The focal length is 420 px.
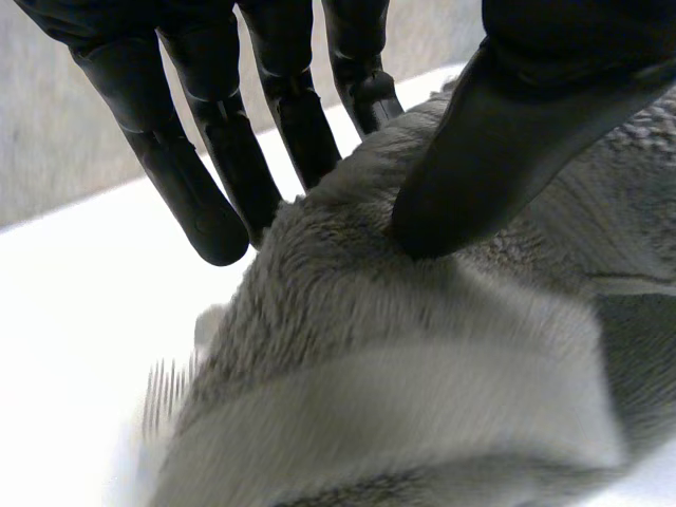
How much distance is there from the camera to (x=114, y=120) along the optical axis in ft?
1.863

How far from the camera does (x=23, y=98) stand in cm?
49.8

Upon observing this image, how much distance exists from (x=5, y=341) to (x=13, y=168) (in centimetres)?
33.6

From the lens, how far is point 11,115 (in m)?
0.495

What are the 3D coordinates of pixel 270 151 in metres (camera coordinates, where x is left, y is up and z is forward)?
(0.100, 0.155, 0.609)

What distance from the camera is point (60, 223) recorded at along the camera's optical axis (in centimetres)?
49.7

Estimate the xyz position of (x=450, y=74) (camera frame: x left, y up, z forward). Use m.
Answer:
(-0.240, 0.394, 0.889)

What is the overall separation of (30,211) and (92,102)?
6.45 inches

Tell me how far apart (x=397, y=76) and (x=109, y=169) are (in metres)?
0.600

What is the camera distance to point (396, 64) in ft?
2.852

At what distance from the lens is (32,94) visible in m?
0.502

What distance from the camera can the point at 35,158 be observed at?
1.711ft

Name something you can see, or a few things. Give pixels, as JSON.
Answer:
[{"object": "towel", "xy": [423, 360]}]

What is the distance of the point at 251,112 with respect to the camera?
0.694 metres

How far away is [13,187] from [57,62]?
165 mm
